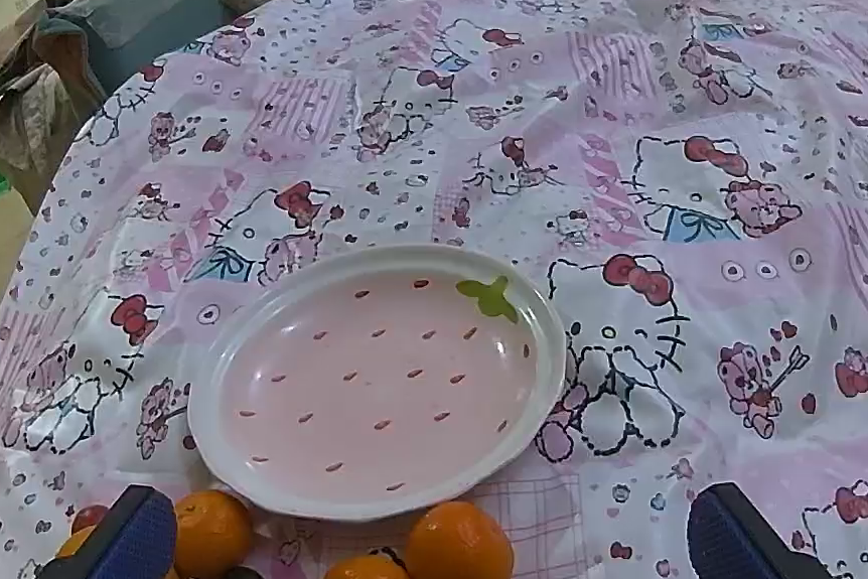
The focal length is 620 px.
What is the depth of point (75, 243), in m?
0.495
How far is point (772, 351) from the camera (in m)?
0.290
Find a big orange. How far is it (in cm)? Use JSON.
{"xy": [460, 556], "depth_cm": 21.9}
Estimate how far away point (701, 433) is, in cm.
26.4
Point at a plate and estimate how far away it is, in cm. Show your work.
Position in the image: (371, 388)
Opposite edges: (193, 435), (563, 329)
Size in the image = √((563 - 193)² + (435 - 329)²) = 385 px
True size ≈ 19.5 cm
Depth = focal length × true size / size in the image = 620 × 19.5 / 385 = 31.4 cm
